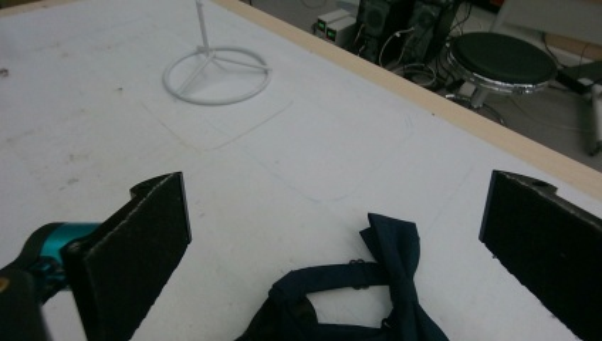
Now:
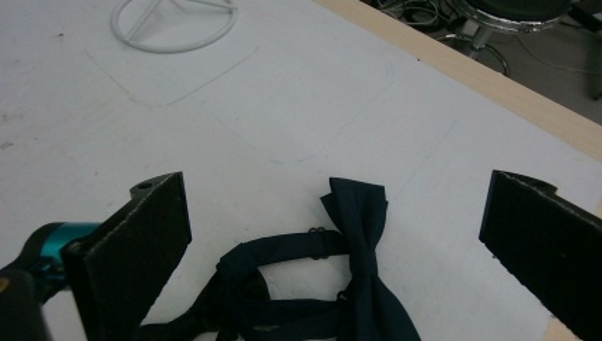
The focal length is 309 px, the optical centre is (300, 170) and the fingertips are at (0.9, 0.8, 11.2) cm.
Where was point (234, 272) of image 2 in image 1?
[288, 296]
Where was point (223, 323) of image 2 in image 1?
out of view
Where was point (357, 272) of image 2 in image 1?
[398, 300]
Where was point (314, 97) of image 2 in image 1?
[344, 144]
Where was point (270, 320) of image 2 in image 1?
out of view
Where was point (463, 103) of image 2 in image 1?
[478, 151]
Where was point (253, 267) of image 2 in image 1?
[302, 294]
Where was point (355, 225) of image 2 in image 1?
[394, 256]
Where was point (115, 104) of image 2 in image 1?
[168, 147]
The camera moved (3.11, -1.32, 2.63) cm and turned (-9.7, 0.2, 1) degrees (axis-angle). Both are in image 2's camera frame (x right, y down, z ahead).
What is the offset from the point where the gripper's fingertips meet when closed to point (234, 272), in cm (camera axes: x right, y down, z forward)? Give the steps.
Same point in image 1: (288, 296)
Lens distortion: small
Without the rotation = (288, 296) rotated by (9.7, -0.2, -1) degrees = (289, 239)
Disparity in x = 289 − 234 = 55 px
Pixels from centre = 289 − 300 = -11 px
Depth = (focal length × move right − pixels from centre × move ahead) ÷ disparity = (309 × 3.11 − (-11) × 2.63) ÷ 55 = (960.99 − (-28.93)) ÷ 55 = 989.92 ÷ 55 = 18.0 cm
Right of the camera = (x − centre x) × depth ÷ focal length = (234 − 300) × 18.0 ÷ 309 = -3.8 cm
Down from the camera = (y − centre y) × depth ÷ focal length = (272 − 170) × 18.0 ÷ 309 = 5.9 cm
From the fingertips = (right, down, depth) − fingertips = (-3.8, 5.9, 18.0) − (0.9, 0.8, 11.2) = (-4.7, 5.1, 6.8) cm
If I closed now, would that point be between the fingertips? no
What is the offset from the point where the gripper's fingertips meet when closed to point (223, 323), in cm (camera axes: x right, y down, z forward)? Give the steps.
Same point in image 1: out of view, so can't triangulate
Depth ≈ 17.6 cm
Right of the camera = (x − centre x) × depth ÷ focal length = (223 − 300) × 17.6 ÷ 309 = -4.4 cm
Down from the camera = (y − centre y) × depth ÷ focal length = (323 − 170) × 17.6 ÷ 309 = 8.7 cm
From the fingertips = (right, down, depth) − fingertips = (-4.4, 8.7, 17.6) − (0.9, 0.8, 11.2) = (-5.3, 7.9, 6.4) cm
If I closed now, would that point be between the fingertips? no
